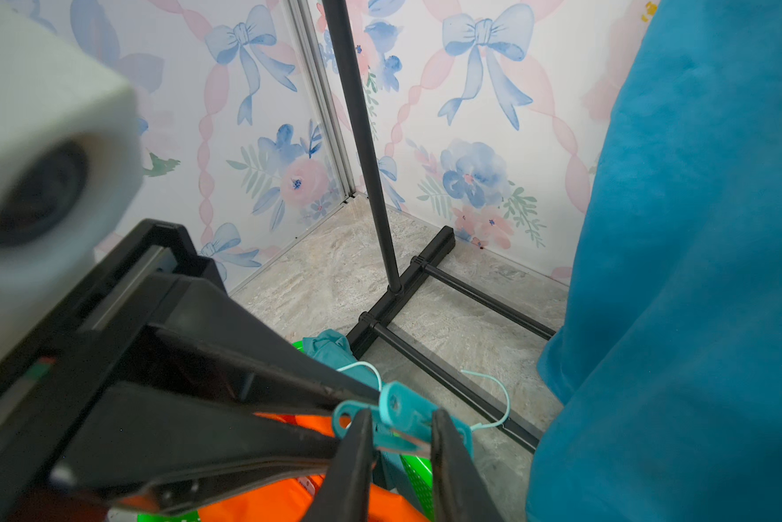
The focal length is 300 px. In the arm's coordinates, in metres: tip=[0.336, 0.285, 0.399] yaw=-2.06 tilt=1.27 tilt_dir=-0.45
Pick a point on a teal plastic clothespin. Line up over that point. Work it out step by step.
Teal plastic clothespin: pixel (408, 410)
Going straight down, the gripper lands at: (408, 427)
Offset right in the image ≈ 0.000 m
Offset up in the image ≈ 0.004 m
Image right, in the arm's axes = (cos(yaw), sin(yaw)) = (cos(-2.06), sin(-2.06)) = (-0.470, -0.883)
Image up, in the arm's axes = (-sin(yaw), cos(yaw)) = (0.883, -0.470)
Move = offset right * image right + offset up * image up = 0.000 * (-0.470, -0.883) + 0.004 * (0.883, -0.470) = (0.004, -0.002) m
New position = tip + move = (0.336, 0.285) + (0.004, -0.002) = (0.340, 0.283) m
Length of the move = sqrt(0.004^2 + (-0.002)^2) = 0.004 m
Lined up before moving (within 0.02 m)? 0.004 < 0.02, so yes
